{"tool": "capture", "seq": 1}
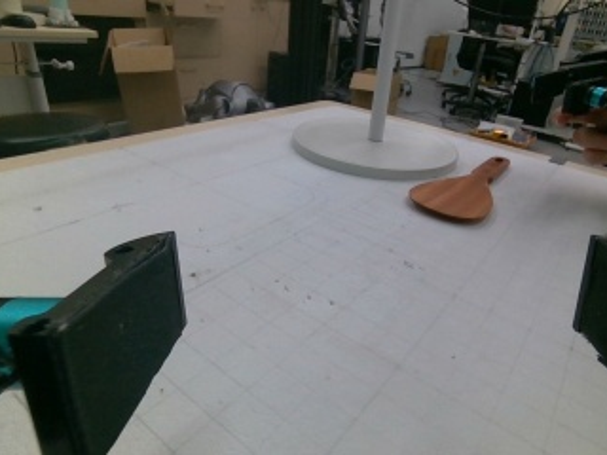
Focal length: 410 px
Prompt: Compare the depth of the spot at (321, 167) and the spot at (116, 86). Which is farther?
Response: the spot at (116, 86)

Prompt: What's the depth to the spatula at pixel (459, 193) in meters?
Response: around 0.403 m

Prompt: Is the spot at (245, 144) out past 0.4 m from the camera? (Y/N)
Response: Y

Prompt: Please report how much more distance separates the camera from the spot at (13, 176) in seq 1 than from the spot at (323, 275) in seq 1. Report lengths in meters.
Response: around 0.104 m

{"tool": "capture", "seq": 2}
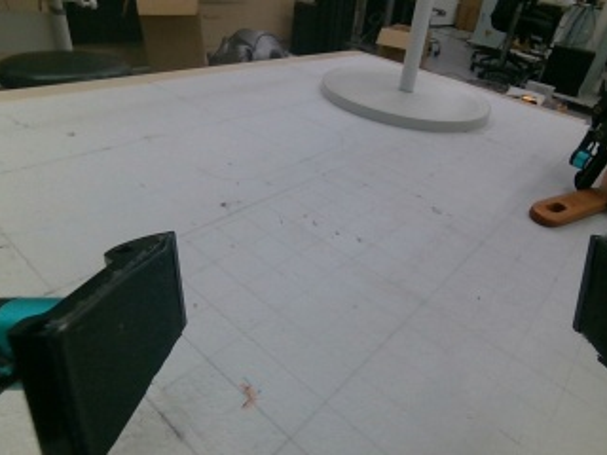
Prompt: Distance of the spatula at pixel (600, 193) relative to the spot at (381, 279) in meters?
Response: around 0.241 m

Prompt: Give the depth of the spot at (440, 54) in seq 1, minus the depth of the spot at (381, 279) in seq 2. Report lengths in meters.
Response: 3.831 m

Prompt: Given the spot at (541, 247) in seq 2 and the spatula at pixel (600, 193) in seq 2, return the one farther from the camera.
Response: the spatula at pixel (600, 193) in seq 2

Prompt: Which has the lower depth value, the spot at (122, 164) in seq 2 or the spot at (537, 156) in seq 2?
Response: the spot at (122, 164) in seq 2

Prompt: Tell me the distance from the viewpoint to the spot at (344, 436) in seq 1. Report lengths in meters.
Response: around 0.173 m

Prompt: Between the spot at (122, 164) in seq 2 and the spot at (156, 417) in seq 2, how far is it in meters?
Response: around 0.205 m

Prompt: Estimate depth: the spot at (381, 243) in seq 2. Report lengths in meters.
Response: around 0.252 m

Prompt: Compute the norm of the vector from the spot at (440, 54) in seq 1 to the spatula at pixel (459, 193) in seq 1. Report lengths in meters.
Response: around 4.224 m

